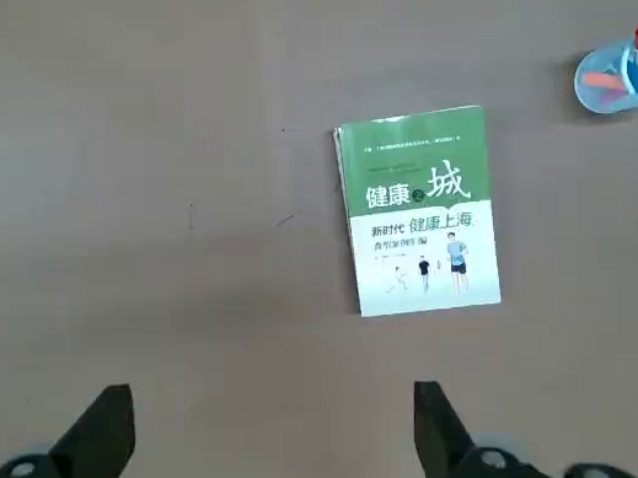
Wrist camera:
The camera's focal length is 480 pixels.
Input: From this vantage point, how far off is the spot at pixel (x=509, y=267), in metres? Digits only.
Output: 0.634
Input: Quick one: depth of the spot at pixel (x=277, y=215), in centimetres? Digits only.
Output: 62.4
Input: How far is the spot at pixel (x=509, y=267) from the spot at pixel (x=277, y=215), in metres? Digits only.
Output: 0.312
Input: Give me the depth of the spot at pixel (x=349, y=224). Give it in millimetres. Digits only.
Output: 588
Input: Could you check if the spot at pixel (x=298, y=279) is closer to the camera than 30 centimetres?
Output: no
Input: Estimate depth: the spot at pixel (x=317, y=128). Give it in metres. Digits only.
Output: 0.607
